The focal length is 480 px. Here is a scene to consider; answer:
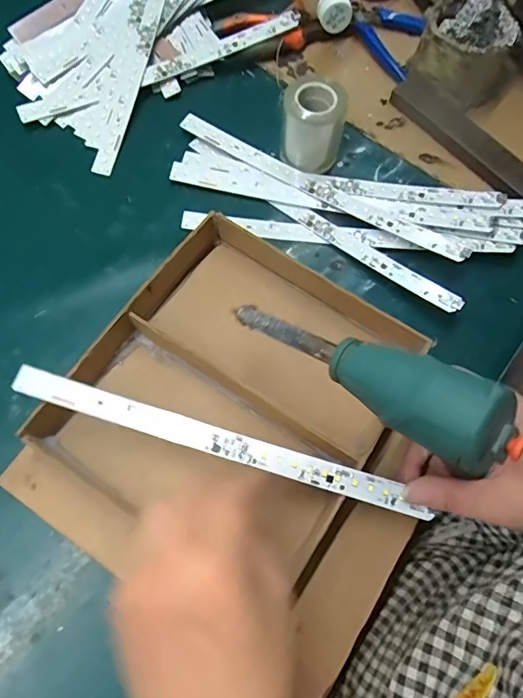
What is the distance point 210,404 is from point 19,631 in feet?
0.623

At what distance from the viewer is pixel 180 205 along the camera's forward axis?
42.9cm

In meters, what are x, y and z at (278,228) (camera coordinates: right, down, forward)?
(0.015, -0.106, 0.424)

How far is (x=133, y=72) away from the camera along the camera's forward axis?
46.4 cm

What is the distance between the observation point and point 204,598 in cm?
18.7

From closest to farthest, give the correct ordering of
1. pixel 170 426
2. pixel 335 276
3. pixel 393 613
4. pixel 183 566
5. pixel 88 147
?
pixel 183 566 → pixel 170 426 → pixel 393 613 → pixel 335 276 → pixel 88 147

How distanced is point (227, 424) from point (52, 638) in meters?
0.175

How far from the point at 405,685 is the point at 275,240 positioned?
12.95 inches

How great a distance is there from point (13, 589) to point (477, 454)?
30.2cm

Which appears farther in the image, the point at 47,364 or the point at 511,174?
the point at 511,174

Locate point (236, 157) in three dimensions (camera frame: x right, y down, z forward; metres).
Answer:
(-0.023, -0.177, 0.444)

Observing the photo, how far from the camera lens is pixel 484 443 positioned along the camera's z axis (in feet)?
0.712

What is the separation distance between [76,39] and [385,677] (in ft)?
1.992

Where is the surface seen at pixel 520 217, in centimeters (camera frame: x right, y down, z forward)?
(22.0, -11.2, 40.8)

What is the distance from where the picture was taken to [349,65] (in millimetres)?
492

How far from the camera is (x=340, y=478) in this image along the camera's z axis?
1.003 ft

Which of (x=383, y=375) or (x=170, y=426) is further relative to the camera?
(x=170, y=426)

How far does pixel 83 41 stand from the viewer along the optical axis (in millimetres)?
470

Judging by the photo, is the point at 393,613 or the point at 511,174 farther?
the point at 511,174

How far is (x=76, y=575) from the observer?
31.9 cm

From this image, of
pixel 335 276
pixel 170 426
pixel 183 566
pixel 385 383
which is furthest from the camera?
pixel 335 276

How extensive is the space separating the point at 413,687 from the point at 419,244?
0.312m

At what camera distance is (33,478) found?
0.339 meters
